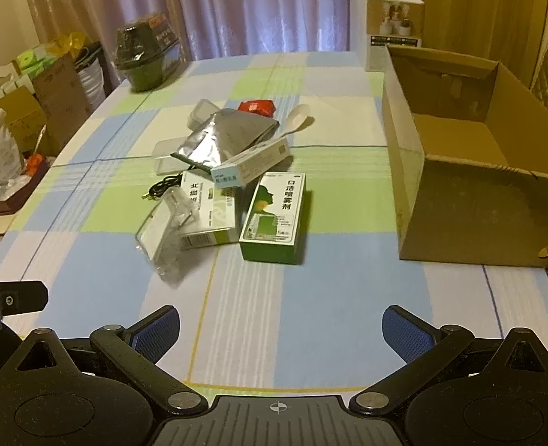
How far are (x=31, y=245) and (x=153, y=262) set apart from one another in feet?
0.871

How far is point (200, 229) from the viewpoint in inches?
13.74

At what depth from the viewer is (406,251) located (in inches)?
12.35

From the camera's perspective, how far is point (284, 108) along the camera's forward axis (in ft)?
1.868

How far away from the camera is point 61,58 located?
1.113 metres

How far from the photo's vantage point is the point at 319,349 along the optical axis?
269mm

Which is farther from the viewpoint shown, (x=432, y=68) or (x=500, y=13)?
(x=500, y=13)

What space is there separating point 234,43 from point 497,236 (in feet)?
5.385

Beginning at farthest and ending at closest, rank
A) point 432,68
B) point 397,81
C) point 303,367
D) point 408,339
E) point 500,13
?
point 500,13, point 432,68, point 397,81, point 303,367, point 408,339

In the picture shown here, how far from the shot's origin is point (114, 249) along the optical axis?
0.375 meters

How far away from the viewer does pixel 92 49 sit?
135.0cm

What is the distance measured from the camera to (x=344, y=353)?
0.264m

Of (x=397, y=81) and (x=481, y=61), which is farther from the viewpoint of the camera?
(x=481, y=61)

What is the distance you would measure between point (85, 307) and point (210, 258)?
0.529ft

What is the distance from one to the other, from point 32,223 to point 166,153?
10.39 inches

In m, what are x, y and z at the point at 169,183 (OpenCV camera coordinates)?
(-0.148, -0.056, 0.439)

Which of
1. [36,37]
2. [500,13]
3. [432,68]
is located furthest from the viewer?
[36,37]

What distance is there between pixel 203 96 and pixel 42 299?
0.578 meters

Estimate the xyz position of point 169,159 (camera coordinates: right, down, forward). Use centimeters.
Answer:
(-16.8, -10.3, 49.5)

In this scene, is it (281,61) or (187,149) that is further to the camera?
(281,61)

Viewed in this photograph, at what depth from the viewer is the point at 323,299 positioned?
30.3cm

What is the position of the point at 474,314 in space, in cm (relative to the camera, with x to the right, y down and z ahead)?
(20.0, 8.9, 26.8)

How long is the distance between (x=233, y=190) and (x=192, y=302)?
143mm
